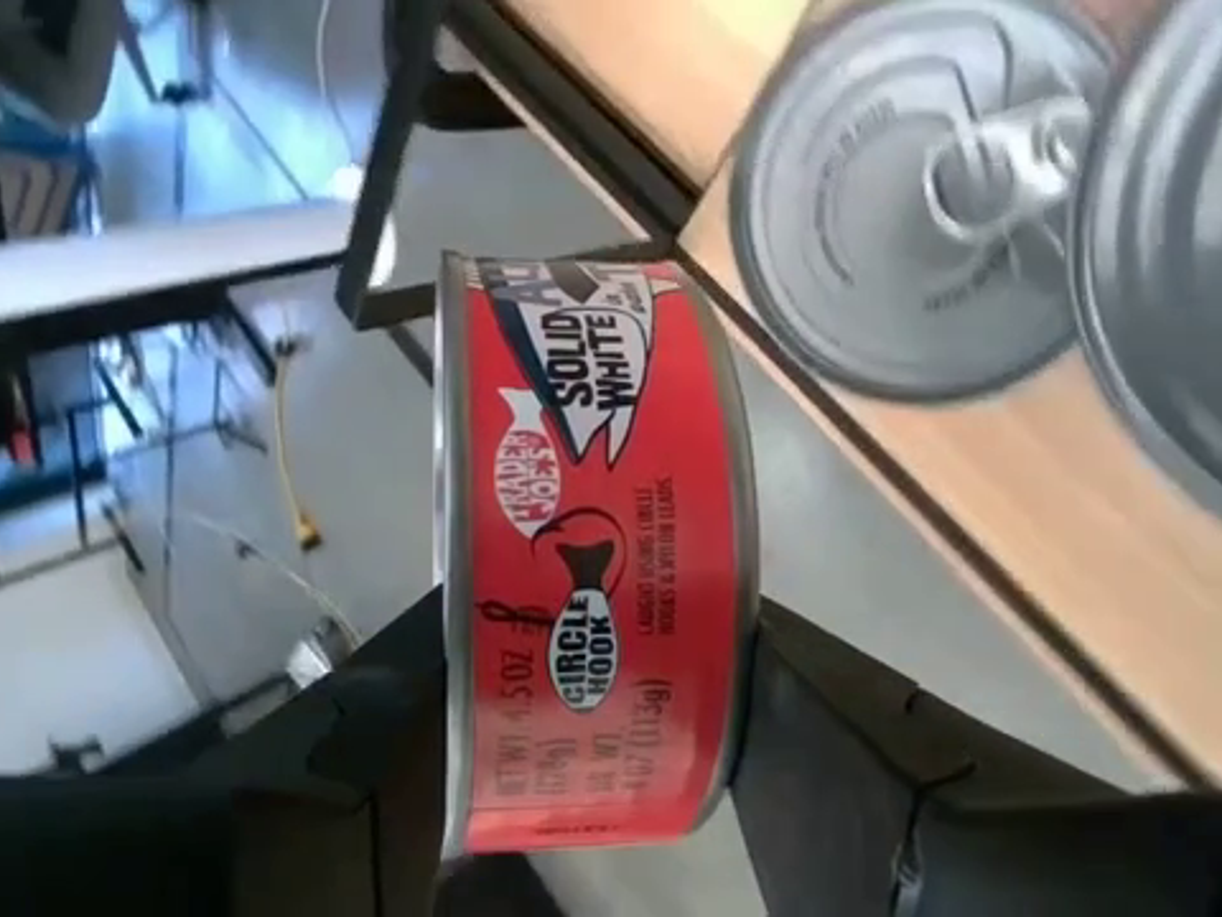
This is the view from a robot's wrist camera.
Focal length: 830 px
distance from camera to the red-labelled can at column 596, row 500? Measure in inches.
About 3.5 inches.
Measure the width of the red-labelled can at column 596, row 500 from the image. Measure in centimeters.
Something like 3.6 centimeters.
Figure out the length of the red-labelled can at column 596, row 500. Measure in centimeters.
My estimate is 7.2 centimeters.
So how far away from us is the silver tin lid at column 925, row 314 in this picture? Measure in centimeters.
About 17.7 centimeters.
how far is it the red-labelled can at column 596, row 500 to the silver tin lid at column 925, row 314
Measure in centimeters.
approx 12.3 centimeters
